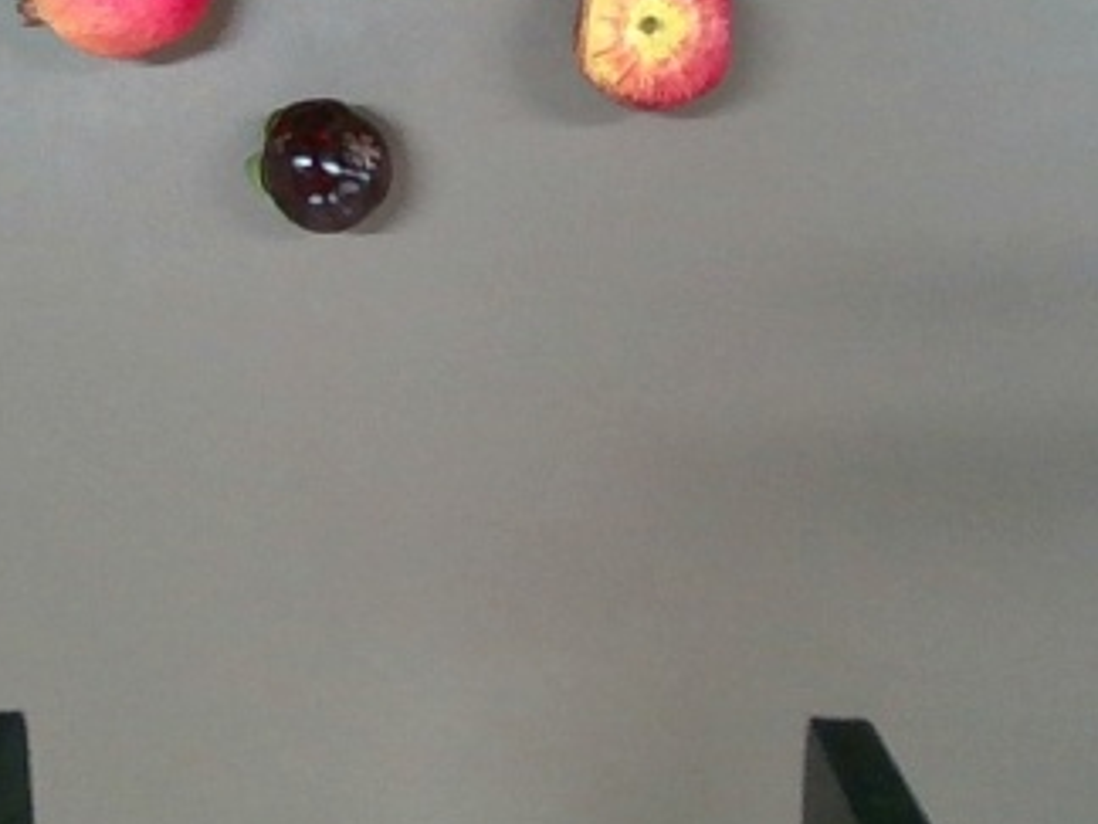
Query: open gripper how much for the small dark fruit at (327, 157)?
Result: 5.9 cm.
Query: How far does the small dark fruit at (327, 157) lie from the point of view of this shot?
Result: 58.4 cm.
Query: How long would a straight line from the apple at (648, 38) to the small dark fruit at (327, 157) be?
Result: 15.0 cm.
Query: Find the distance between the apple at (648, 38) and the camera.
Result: 55.7 cm.
